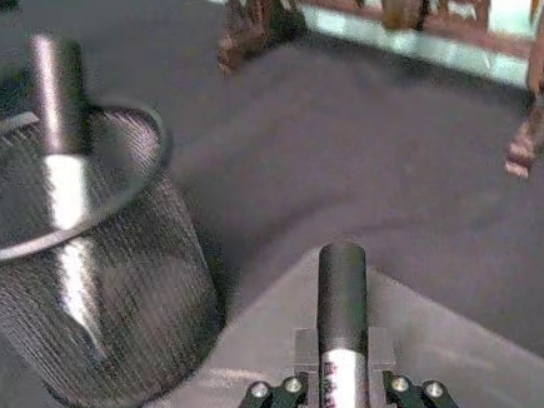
### Tell me how far into the scene the point at column 409, row 187 sits, measured from the camera.
1) 0.286 meters
2) 2.542 meters
3) 0.592 meters
4) 1.226 meters
1

### Tell me how far into the scene the pen holder at pixel column 110, row 326 sits, measured from the camera.
1) 0.073 meters
2) 0.046 meters
3) 0.182 meters
4) 0.115 meters
3

### Tell me how far into the scene the marker at pixel column 342, row 288 sits, measured from the camera.
1) 0.162 meters
2) 0.267 meters
3) 0.438 meters
4) 0.099 meters
1

### Tell me how far into the scene the point at column 15, row 321 sits, measured from the camera.
1) 0.172 meters
2) 0.092 meters
3) 0.322 meters
1

### Tell me how far into the scene the brush rack at pixel column 423, row 0 sits, measured from the camera.
1) 0.312 meters
2) 0.666 meters
1

